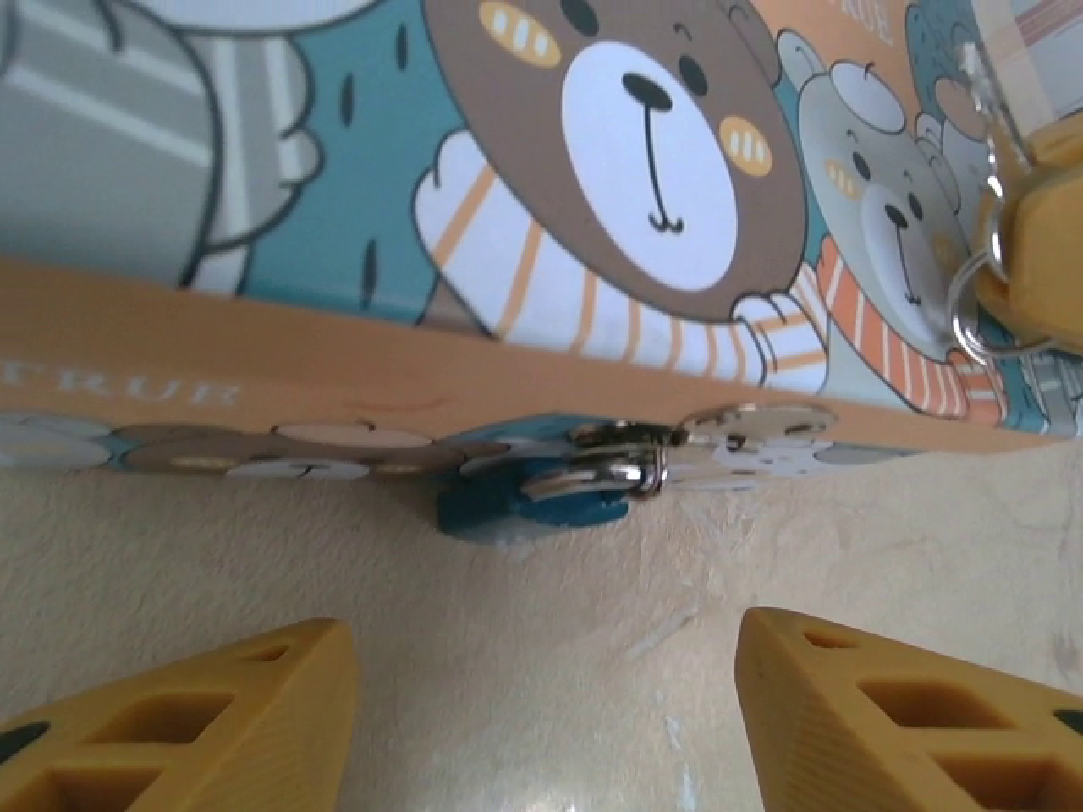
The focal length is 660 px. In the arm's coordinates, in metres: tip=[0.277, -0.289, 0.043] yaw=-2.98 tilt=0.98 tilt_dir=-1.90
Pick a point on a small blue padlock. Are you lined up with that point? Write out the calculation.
Small blue padlock: pixel (510, 506)
Where the gripper would land if lowered vertically: (449, 643)
Gap right in the picture ≈ -0.005 m, after correcting for the viewing angle (in raw pixels, the point is right of the landing spot)
Gap up in the picture ≈ 0.018 m
Picture right, in the arm's axes = (cos(yaw), sin(yaw)) = (cos(-2.98), sin(-2.98)) = (-0.987, -0.161)
Picture up, in the arm's axes = (-sin(yaw), cos(yaw)) = (0.161, -0.987)
Move = gap right × picture right + gap up × picture up = -0.005 × (-0.987, -0.161) + 0.018 × (0.161, -0.987) = (0.008, -0.017) m
Target = tip + move = (0.277, -0.289) + (0.008, -0.017) = (0.285, -0.306) m
Length of the move = √(0.008² + (-0.017)²) = 0.019 m
Lined up (within 0.02 m)? 0.019 < 0.02, so yes
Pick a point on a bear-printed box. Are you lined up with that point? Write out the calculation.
Bear-printed box: pixel (660, 151)
Where the gripper would land if lowered vertically: (449, 643)
Gap right in the picture ≈ -0.018 m, after correcting for the viewing angle (in raw pixels, the point is right of the landing spot)
Gap up in the picture ≈ 0.044 m
Picture right, in the arm's axes = (cos(yaw), sin(yaw)) = (cos(-2.98), sin(-2.98)) = (-0.987, -0.161)
Picture up, in the arm's axes = (-sin(yaw), cos(yaw)) = (0.161, -0.987)
Move = gap right × picture right + gap up × picture up = -0.018 × (-0.987, -0.161) + 0.044 × (0.161, -0.987) = (0.025, -0.041) m
Target = tip + move = (0.277, -0.289) + (0.025, -0.041) = (0.302, -0.330) m
Length of the move = √(0.025² + (-0.041)²) = 0.048 m
Lined up (within 0.02 m)? 0.048 ≥ 0.02, so no
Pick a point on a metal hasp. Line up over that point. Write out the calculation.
Metal hasp: pixel (630, 466)
Where the gripper would land if lowered vertically: (449, 643)
Gap right in the picture ≈ 0.000 m
Gap up in the picture ≈ 0.021 m
Picture right, in the arm's axes = (cos(yaw), sin(yaw)) = (cos(-2.98), sin(-2.98)) = (-0.987, -0.161)
Picture up, in the arm's axes = (-sin(yaw), cos(yaw)) = (0.161, -0.987)
Move = gap right × picture right + gap up × picture up = 0.000 × (-0.987, -0.161) + 0.021 × (0.161, -0.987) = (0.003, -0.021) m
Target = tip + move = (0.277, -0.289) + (0.003, -0.021) = (0.280, -0.310) m
Length of the move = √(0.003² + (-0.021)²) = 0.021 m
Lined up already (within 0.02 m)? 0.021 ≥ 0.02, so no
